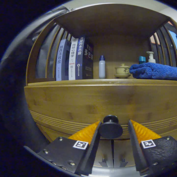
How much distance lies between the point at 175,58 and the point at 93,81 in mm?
344

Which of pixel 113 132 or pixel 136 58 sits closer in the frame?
pixel 113 132

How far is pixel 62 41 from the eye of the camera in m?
0.341

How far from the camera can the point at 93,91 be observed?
0.132m

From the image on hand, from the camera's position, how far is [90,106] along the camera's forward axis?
138mm

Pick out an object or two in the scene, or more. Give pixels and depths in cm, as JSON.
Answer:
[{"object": "pump bottle", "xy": [151, 57], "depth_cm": 31.2}, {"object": "folded blue towel", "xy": [158, 71], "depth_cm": 13.1}, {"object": "white bottle", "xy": [102, 67], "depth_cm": 37.9}, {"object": "lidded tea cup", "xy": [122, 70], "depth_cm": 33.9}]

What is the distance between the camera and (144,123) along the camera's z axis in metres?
0.114

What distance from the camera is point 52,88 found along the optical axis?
0.514 ft

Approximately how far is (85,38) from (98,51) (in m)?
0.159

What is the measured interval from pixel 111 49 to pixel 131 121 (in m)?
0.501

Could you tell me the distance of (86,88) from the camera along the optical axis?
134 millimetres

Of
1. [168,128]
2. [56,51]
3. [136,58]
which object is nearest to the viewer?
[168,128]

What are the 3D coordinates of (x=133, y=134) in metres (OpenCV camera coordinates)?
(0.054, 0.070, 0.077)

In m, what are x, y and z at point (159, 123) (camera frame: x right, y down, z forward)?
(0.140, 0.088, 0.103)

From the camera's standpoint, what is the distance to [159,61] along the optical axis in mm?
285

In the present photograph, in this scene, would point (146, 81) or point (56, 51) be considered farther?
point (56, 51)

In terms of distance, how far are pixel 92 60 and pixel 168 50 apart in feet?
1.405

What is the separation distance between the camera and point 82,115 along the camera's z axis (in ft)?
0.481
